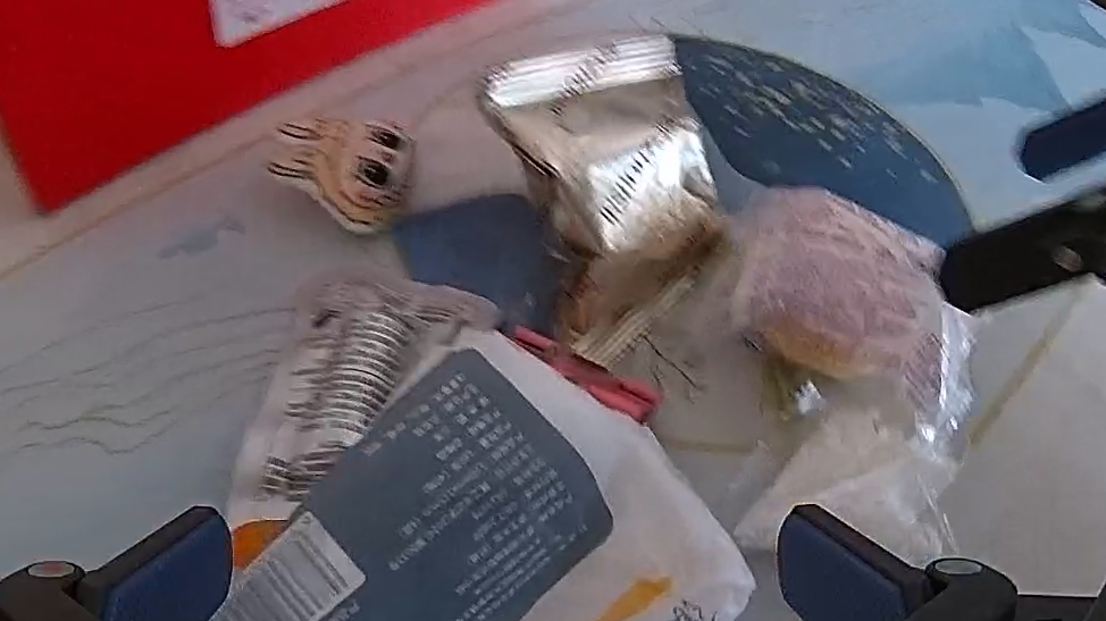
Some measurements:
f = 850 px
Question: Tell me the distance from the viewpoint to the plush charm at (x=354, y=167).
(A) 1.135 metres
(B) 0.727 metres
(C) 0.466 metres
(D) 0.299 metres
Answer: D

Question: Please work out how wide the plush charm at (x=354, y=167) is.
(A) 0.051 metres
(B) 0.023 metres
(C) 0.034 metres
(D) 0.015 metres
Answer: A

